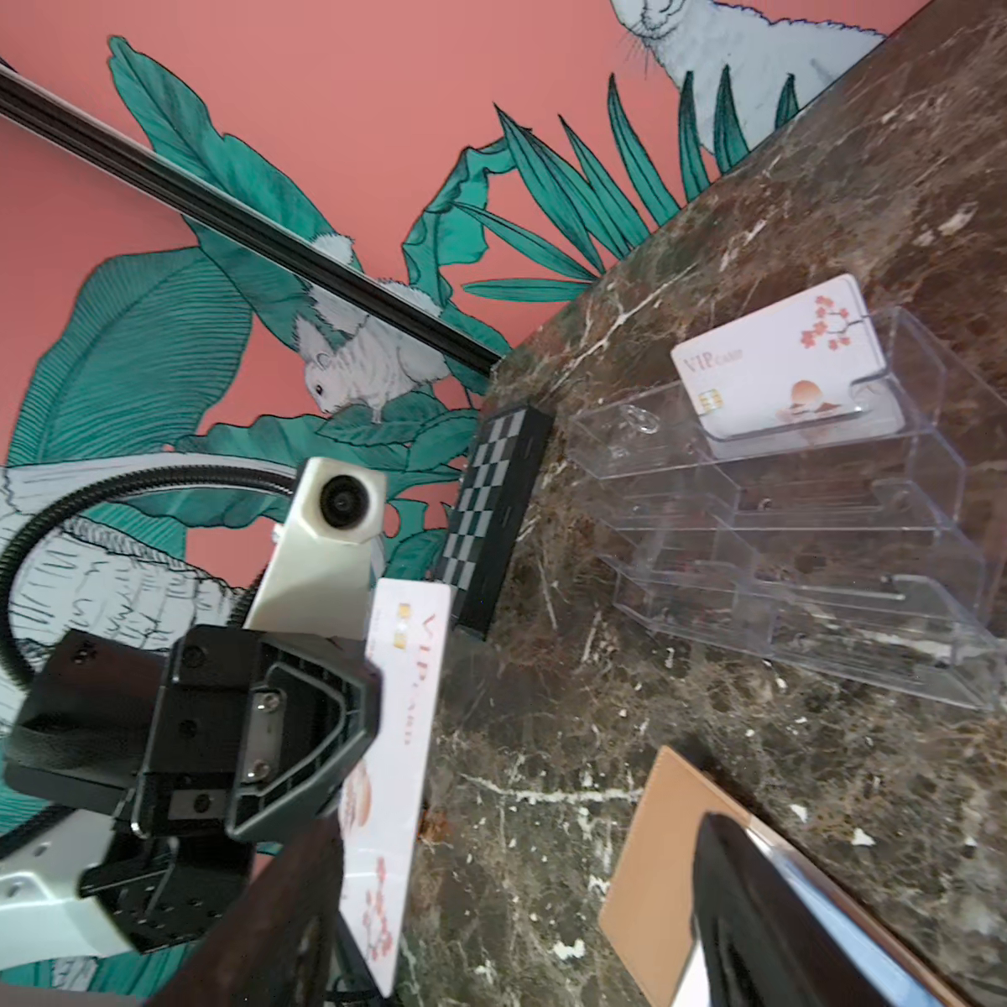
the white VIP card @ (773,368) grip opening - 45 mm
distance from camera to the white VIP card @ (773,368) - 226 mm
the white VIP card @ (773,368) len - 83 mm
